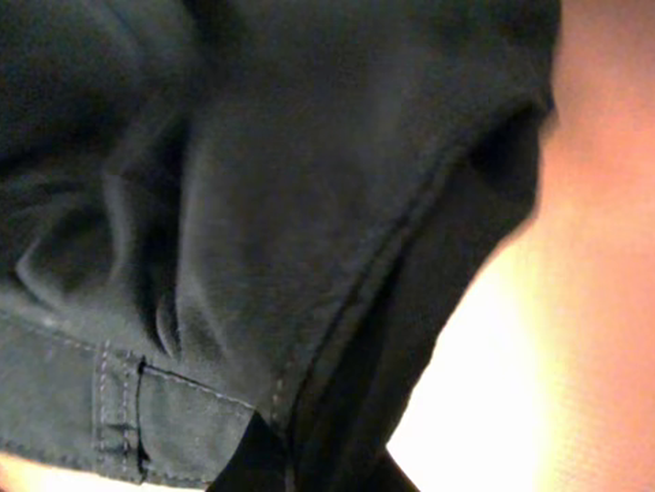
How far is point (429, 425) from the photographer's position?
0.255 m

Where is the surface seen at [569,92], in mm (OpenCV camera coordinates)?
(108, -69, 200)

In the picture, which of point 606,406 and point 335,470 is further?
point 606,406

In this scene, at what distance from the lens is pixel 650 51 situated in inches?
7.47

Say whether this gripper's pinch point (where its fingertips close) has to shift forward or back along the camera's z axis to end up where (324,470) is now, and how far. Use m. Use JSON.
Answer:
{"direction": "back", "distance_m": 0.036}

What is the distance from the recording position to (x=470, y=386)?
0.798ft

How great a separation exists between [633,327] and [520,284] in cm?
5.3

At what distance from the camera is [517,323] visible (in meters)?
0.229

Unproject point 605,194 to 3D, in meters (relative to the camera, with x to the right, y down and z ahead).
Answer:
(0.126, -0.023, 0.205)

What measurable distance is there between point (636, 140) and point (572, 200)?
3.5cm

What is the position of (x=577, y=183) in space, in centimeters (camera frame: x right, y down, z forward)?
(11.5, -2.9, 20.7)

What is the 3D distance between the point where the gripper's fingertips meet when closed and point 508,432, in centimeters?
19.0

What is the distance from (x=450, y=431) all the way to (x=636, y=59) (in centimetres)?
20.3

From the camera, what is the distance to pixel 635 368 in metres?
0.216

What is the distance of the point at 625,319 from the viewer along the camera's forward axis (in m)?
0.213

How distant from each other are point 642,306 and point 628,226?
3.9cm

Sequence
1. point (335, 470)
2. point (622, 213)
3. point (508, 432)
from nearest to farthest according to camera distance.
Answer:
point (335, 470) → point (622, 213) → point (508, 432)

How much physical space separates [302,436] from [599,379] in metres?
0.210

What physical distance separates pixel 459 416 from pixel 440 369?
2.9cm

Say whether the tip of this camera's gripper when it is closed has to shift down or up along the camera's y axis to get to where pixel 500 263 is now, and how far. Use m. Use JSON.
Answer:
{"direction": "up", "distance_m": 0.026}

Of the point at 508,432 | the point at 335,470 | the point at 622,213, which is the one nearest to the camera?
the point at 335,470

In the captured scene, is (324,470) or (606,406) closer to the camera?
(324,470)

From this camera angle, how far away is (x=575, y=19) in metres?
0.195

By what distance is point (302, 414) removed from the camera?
7.5 centimetres

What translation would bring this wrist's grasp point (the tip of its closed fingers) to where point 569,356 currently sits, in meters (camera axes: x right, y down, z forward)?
(0.124, 0.020, 0.129)

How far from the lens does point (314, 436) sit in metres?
0.068

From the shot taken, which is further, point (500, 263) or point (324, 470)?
point (500, 263)
